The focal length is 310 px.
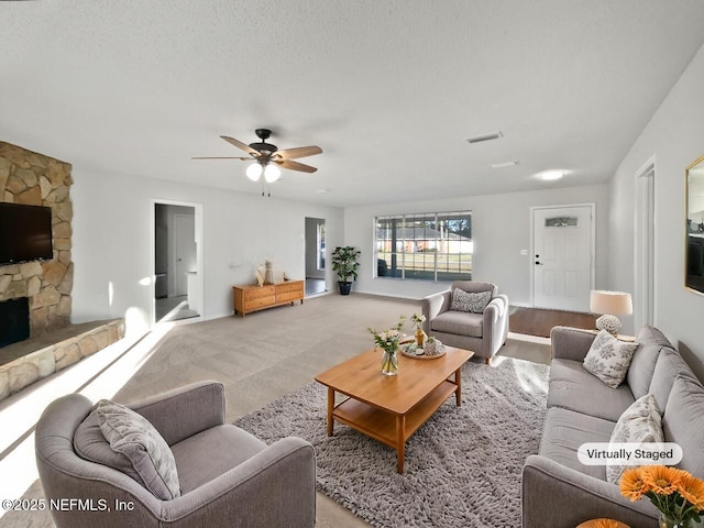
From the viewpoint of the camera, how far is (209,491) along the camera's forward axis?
1.03 metres

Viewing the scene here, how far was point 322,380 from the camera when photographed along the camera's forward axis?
2.21 metres

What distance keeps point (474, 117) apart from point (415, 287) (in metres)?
5.48

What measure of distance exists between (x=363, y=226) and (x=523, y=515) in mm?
7583

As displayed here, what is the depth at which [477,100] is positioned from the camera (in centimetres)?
232

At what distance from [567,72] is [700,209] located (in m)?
1.08

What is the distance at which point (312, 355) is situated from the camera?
12.5ft

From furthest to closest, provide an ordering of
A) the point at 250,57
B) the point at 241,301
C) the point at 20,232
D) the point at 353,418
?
the point at 241,301
the point at 20,232
the point at 353,418
the point at 250,57

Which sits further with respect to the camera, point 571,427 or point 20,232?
point 20,232

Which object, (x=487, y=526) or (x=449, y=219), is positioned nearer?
(x=487, y=526)

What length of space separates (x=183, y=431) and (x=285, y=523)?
71 centimetres

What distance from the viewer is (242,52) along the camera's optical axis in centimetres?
173

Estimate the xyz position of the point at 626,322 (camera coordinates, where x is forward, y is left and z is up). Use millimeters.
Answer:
(3971, -3488, -748)

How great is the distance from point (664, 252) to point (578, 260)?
13.4 ft

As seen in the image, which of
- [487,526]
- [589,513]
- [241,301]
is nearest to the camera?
[589,513]

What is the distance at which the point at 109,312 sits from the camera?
4.44 metres

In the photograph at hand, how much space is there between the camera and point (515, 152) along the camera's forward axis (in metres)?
3.61

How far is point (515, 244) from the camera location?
645cm

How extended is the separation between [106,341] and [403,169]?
4581 mm

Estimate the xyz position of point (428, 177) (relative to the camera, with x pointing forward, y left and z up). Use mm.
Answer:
(4949, -1211, 1368)

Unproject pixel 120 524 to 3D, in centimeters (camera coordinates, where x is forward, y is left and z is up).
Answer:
(89, 66, -74)

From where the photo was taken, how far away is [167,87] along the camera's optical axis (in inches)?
82.5
